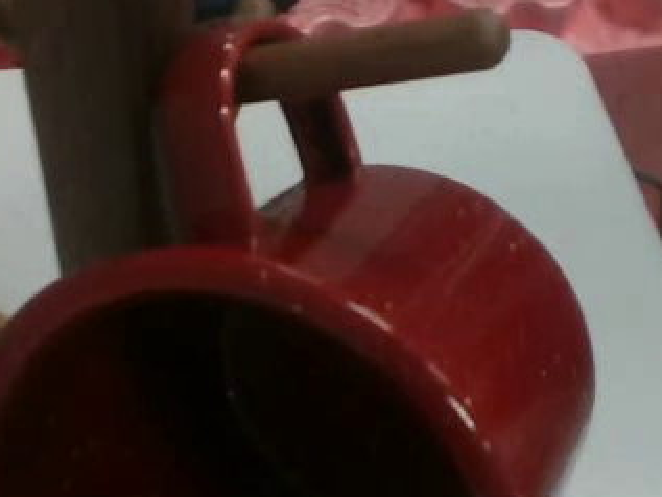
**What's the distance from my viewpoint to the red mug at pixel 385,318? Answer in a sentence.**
Looking through the camera, the red mug at pixel 385,318 is about 18.5 cm away.

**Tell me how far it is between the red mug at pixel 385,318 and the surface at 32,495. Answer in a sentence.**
The estimated distance from the surface at 32,495 to the red mug at pixel 385,318 is 8.3 cm.

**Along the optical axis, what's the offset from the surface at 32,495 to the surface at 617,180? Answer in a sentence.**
From the camera, the surface at 617,180 is more distant than the surface at 32,495 by 36.9 cm.

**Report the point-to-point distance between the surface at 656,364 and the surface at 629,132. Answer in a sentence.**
Between the surface at 656,364 and the surface at 629,132, the distance is 64.0 cm.

